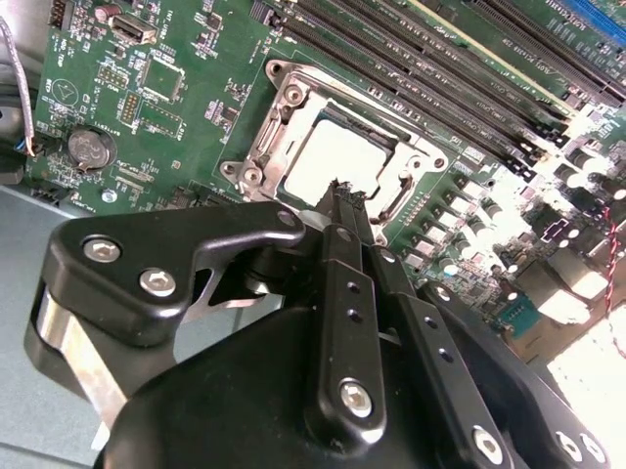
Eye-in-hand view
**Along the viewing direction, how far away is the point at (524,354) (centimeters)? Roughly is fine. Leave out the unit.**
24

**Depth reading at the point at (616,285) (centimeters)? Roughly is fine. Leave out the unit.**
21

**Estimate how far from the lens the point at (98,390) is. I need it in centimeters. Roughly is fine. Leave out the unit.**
6

